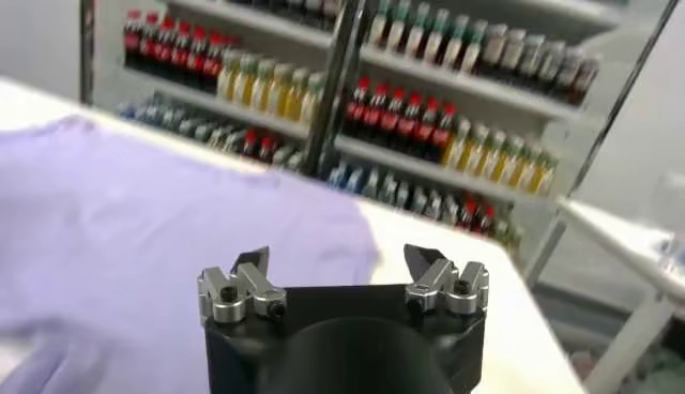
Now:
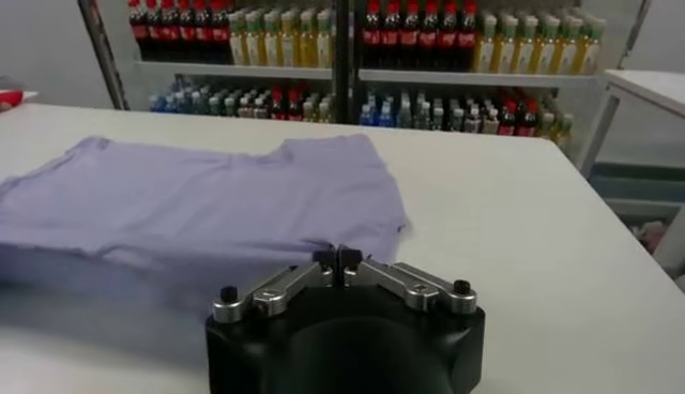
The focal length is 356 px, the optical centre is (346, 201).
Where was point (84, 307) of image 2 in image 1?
out of view
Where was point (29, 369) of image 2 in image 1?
out of view
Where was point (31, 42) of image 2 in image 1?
out of view
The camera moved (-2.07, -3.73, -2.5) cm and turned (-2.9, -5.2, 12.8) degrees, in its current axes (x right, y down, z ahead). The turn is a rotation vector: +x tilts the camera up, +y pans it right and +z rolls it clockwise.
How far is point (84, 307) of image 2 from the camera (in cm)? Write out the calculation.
In image 1: out of view, so can't triangulate
Estimated depth ≈ 32.5 cm
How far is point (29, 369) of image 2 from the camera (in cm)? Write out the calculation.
In image 1: out of view, so can't triangulate
Estimated depth ≈ 27.4 cm
